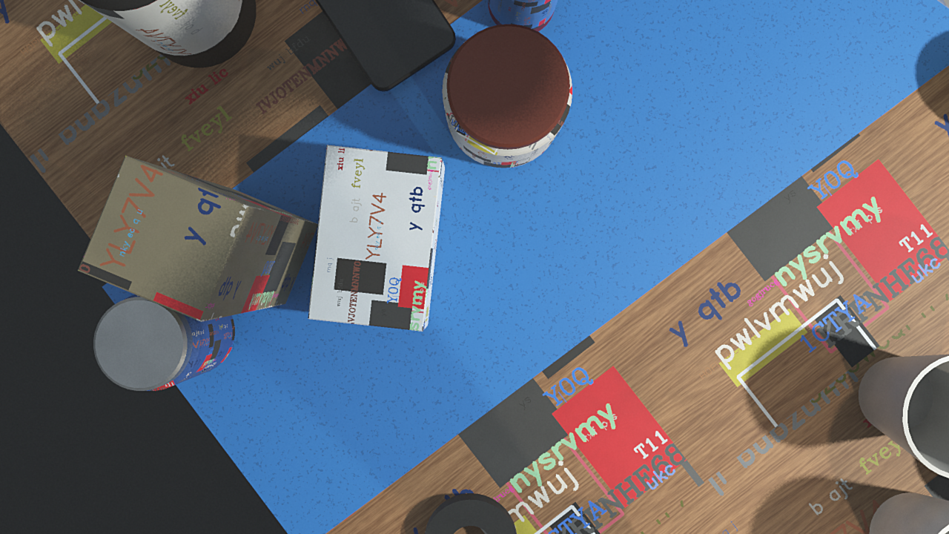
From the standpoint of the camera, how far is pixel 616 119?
68.8cm

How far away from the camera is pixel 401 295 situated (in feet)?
2.038

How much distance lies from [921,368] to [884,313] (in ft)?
0.320

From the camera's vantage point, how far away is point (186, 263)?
0.475 meters

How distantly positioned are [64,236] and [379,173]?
112.3 centimetres

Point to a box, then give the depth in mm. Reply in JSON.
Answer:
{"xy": [195, 244], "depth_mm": 475}

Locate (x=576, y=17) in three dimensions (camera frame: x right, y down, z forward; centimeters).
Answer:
(7.8, -19.0, 68.8)

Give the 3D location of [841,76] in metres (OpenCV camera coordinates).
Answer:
(0.280, -0.145, 0.688)

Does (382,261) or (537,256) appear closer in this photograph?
(382,261)

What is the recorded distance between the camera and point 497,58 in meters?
0.587

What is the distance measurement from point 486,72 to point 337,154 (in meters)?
0.118

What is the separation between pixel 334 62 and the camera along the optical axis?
68.9cm

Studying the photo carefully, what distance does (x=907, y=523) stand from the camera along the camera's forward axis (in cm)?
63.2

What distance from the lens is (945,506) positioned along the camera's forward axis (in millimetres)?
620

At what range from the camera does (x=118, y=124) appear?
2.261 feet

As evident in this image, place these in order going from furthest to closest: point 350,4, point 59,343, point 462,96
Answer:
point 59,343
point 350,4
point 462,96

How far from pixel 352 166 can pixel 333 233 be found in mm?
48

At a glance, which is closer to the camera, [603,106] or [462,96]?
[462,96]
